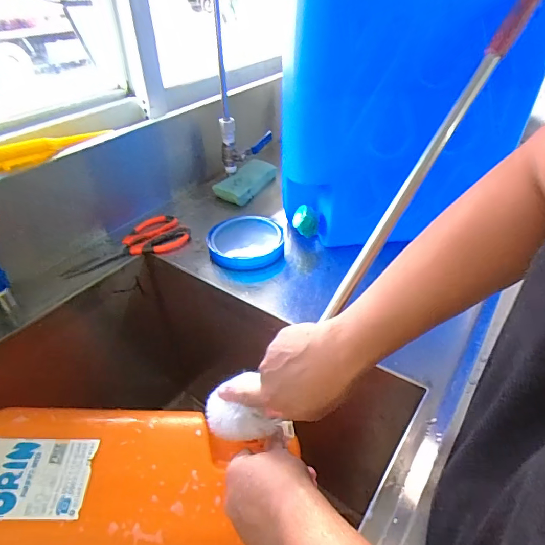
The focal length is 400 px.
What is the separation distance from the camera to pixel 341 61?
46.5cm

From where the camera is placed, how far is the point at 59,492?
38.7 cm

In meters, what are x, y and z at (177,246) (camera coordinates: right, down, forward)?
(-0.155, -0.043, 0.648)

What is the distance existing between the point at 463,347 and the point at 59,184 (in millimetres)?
588

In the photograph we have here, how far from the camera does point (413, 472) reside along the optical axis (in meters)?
0.358

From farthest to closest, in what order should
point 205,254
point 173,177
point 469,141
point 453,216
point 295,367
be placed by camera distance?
point 173,177, point 205,254, point 469,141, point 295,367, point 453,216

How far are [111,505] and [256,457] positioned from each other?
150mm

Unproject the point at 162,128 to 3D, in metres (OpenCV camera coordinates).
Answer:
(-0.191, -0.250, 0.688)

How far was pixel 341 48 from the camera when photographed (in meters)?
0.456

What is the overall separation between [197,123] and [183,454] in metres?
0.582

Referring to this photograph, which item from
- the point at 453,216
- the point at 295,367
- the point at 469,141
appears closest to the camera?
the point at 453,216

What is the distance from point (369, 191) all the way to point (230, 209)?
0.297m

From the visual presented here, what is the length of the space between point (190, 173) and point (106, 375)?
0.446 meters

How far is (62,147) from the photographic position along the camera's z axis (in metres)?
0.570

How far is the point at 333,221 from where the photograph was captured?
0.604 m

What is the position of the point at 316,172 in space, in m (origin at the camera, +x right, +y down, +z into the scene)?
(0.062, -0.139, 0.553)

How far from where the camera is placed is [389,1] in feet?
1.428

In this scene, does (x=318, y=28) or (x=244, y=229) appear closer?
(x=318, y=28)

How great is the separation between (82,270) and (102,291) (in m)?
0.043

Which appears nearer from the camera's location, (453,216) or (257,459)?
(453,216)

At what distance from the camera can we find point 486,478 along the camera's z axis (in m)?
0.210

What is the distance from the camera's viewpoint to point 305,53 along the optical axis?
456 mm
